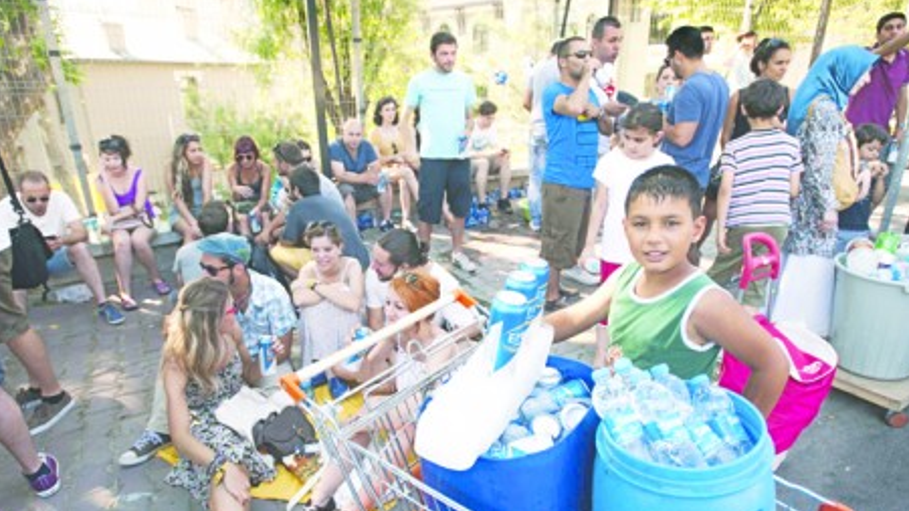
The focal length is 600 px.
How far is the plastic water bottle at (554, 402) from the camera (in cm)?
155.5
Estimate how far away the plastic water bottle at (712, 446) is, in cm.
129.0
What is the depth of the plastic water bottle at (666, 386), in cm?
145.7
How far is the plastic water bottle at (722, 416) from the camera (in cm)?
137.5
